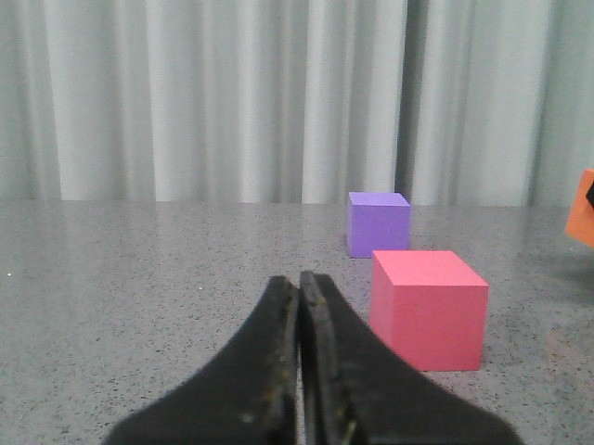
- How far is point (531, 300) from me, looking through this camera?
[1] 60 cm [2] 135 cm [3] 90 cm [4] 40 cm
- 4
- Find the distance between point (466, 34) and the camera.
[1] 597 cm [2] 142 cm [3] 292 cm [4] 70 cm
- 4
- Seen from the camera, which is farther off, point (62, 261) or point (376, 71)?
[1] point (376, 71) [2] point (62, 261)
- 1
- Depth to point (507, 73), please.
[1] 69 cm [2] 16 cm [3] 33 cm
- 1
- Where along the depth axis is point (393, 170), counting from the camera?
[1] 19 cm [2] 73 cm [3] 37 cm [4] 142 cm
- 2
